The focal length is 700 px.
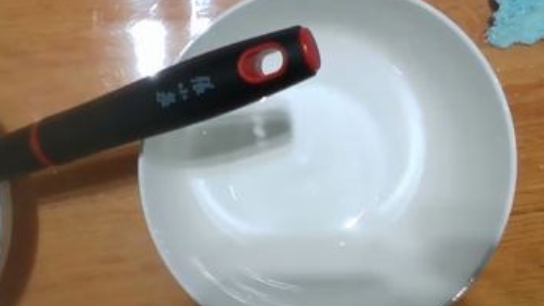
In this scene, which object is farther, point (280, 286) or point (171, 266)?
point (280, 286)

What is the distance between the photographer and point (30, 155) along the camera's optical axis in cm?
30.4

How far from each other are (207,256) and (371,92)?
134 millimetres

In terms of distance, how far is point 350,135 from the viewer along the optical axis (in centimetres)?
42.2

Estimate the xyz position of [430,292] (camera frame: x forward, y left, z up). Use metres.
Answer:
(0.365, -0.079, -0.071)

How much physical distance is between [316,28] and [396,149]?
3.41 inches

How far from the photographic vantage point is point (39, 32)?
41.5 centimetres

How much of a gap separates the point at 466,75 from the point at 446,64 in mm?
13

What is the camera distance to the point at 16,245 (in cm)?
41.5

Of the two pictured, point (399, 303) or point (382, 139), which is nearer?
point (399, 303)

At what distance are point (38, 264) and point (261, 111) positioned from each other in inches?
6.43

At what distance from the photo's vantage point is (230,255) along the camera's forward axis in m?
0.40

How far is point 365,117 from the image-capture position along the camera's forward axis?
42.2 centimetres

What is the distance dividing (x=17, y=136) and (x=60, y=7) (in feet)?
0.45

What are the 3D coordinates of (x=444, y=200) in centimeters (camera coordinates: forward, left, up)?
(39.8, -9.4, -2.6)

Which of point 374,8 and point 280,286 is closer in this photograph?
point 374,8

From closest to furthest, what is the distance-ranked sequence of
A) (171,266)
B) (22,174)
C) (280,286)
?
1. (22,174)
2. (171,266)
3. (280,286)

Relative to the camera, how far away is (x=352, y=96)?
420mm

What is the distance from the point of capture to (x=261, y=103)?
1.369 feet

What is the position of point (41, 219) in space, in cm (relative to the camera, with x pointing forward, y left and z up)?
(41.6, 13.9, -4.0)

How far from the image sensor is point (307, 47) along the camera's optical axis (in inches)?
10.51

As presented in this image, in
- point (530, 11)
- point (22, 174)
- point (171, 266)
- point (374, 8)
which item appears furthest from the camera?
point (530, 11)
